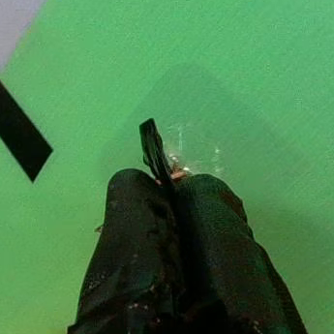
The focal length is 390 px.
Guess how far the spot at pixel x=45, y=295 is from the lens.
6.0 in.
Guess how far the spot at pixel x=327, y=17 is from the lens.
4.3 in.
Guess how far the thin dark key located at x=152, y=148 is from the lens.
4.3 in.
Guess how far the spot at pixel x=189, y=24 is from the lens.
5.0 in.
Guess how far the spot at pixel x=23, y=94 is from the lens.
6.4 in.
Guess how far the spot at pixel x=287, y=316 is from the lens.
2.5 in.
